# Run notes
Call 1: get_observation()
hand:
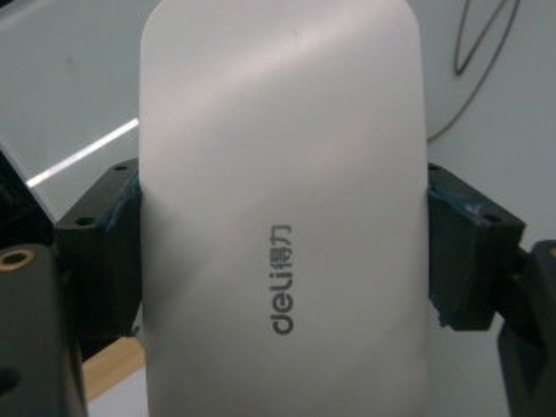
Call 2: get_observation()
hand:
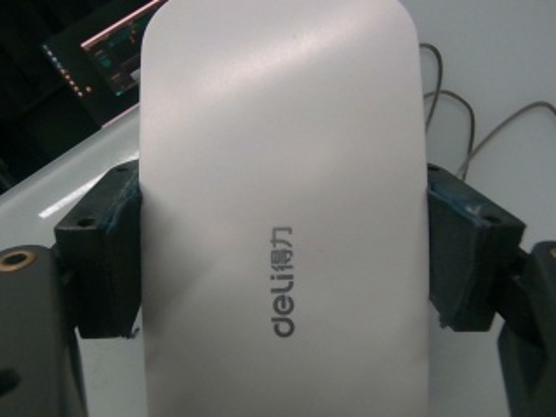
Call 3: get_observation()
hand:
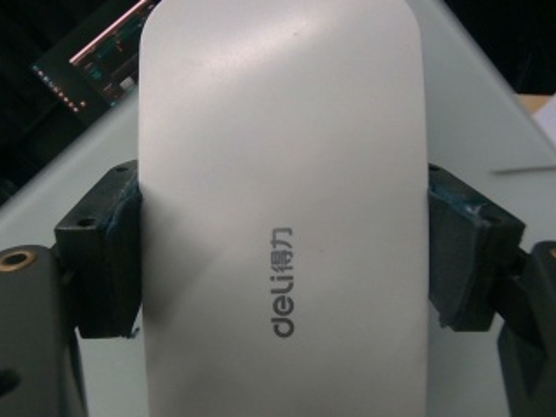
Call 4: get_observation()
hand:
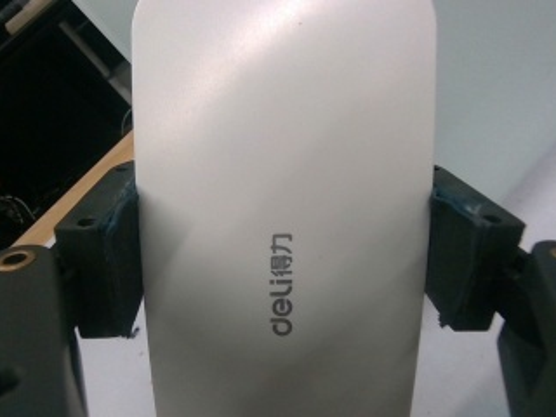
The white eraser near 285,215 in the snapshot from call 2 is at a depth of 9 cm.
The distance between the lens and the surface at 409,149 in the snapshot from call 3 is 9 cm.
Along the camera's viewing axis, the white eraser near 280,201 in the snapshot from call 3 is 9 cm out.
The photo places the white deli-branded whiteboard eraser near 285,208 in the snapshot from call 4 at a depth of 9 cm.
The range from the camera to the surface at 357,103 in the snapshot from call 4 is 9 cm.
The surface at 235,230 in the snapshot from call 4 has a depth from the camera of 9 cm.
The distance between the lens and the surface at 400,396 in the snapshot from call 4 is 10 cm.
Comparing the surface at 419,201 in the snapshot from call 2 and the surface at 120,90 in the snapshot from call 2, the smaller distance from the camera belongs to the surface at 419,201 in the snapshot from call 2.
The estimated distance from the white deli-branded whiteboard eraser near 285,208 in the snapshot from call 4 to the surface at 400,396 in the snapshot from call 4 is 6 cm.
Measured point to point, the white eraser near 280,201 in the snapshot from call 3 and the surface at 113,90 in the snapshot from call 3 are 122 cm apart.
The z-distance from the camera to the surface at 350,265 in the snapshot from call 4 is 9 cm.
